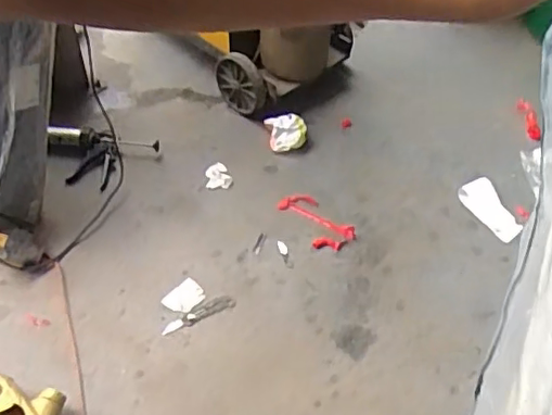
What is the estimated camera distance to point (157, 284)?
1.575 m

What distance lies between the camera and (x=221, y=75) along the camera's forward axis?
193.7cm

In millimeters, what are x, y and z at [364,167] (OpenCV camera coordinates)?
(264, -117, 1841)

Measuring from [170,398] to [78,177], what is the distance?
71.3cm

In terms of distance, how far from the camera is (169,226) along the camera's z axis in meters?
1.716

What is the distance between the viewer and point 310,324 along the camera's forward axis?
1.524 m

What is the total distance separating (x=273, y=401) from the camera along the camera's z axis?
1.386 m

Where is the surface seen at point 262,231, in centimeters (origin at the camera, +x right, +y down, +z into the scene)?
(-3.3, 6.5, 166.9)

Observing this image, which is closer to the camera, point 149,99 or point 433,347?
point 433,347

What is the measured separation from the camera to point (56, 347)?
4.824 ft

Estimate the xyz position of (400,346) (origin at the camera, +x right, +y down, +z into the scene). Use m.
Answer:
(0.298, 0.330, 1.471)

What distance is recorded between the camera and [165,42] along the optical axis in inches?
81.53

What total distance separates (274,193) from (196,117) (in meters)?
0.392

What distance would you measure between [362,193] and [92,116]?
0.809 metres

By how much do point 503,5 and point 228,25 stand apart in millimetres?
171

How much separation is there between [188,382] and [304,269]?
406mm

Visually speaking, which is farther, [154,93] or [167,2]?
[154,93]

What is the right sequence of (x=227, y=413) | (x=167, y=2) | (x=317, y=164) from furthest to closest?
(x=317, y=164), (x=227, y=413), (x=167, y=2)

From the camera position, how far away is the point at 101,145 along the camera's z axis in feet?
5.976

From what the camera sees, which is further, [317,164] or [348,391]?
[317,164]

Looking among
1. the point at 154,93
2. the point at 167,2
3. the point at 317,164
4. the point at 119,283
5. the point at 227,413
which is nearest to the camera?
the point at 167,2

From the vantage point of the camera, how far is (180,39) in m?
2.050

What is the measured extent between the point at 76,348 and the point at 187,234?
0.402 m
